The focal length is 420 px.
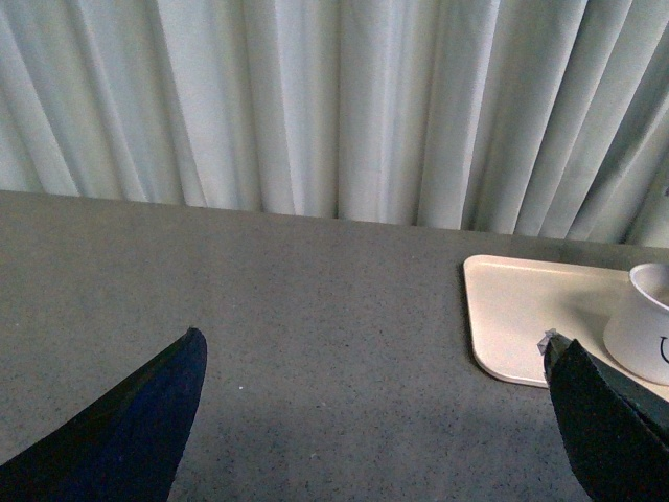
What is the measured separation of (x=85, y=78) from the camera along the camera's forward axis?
65.9 centimetres

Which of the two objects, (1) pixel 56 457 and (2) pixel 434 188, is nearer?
(1) pixel 56 457

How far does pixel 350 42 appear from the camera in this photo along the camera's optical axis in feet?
1.843

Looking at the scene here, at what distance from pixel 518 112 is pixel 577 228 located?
22.6 cm

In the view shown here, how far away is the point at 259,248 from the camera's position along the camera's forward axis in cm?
64.0

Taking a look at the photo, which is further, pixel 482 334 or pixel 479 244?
pixel 479 244

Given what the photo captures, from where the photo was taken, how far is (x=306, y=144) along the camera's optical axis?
0.676 meters

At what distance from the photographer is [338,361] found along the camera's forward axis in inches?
16.96

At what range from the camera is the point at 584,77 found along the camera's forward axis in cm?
52.7

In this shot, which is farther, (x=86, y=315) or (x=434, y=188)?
(x=434, y=188)

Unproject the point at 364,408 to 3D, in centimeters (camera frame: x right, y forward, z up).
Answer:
(2.7, 38.0, -13.8)

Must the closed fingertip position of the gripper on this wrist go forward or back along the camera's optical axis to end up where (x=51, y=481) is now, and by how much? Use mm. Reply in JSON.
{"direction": "back", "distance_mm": 44}

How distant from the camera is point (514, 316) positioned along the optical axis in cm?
49.8

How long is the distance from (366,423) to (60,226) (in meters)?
0.620

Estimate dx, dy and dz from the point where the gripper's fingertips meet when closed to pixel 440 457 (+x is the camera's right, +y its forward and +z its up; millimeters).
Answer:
(78, 236, -142)

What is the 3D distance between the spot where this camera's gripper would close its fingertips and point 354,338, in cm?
36.7

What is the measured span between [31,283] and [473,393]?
56.0 cm

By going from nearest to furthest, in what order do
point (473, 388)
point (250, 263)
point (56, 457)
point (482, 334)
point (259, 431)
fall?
point (56, 457)
point (259, 431)
point (473, 388)
point (482, 334)
point (250, 263)

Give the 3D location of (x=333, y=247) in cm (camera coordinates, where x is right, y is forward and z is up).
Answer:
(0.0, 64.7, 1.5)

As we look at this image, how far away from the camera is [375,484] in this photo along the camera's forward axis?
31.8 centimetres

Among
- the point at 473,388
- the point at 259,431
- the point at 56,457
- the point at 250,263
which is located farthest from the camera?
the point at 250,263

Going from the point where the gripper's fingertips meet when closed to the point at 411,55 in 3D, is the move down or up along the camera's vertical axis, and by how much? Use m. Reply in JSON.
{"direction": "up", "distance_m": 0.302}

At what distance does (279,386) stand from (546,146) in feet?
1.626

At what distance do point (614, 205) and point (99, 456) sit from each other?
76.2 centimetres

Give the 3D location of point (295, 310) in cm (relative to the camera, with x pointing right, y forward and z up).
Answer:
(-4.7, 50.6, -6.4)

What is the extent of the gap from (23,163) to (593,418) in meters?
0.954

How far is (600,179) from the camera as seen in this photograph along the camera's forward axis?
61.8 centimetres
